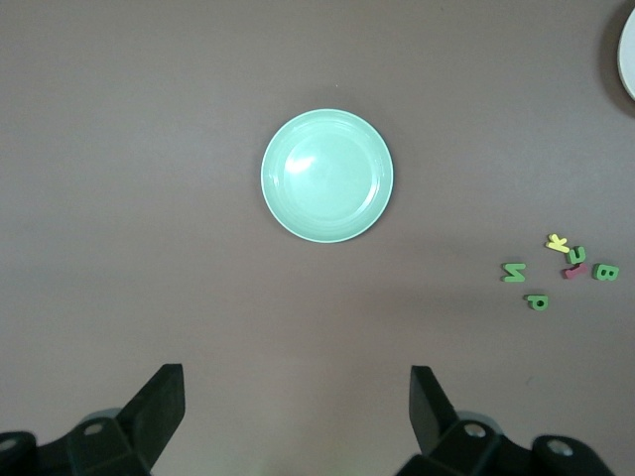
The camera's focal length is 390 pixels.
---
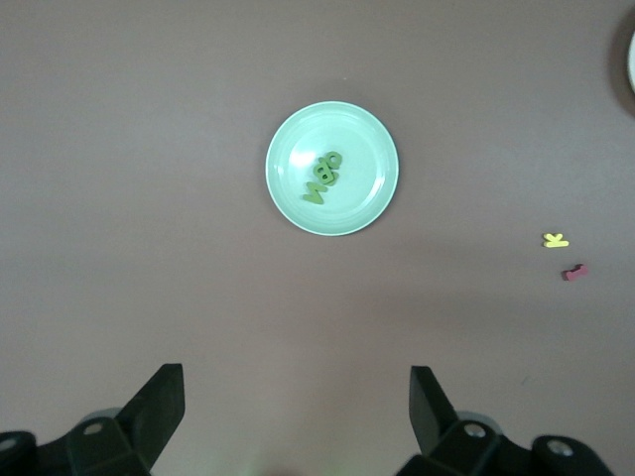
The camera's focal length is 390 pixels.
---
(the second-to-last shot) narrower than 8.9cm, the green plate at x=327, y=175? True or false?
False.
